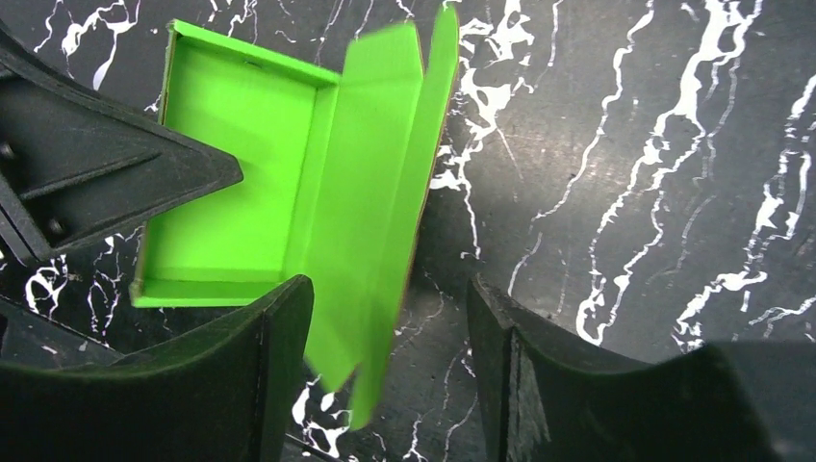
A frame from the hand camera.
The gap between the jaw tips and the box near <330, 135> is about 8.9 cm.
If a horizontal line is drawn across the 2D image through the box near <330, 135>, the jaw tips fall below it.
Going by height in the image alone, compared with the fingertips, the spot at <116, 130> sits higher.
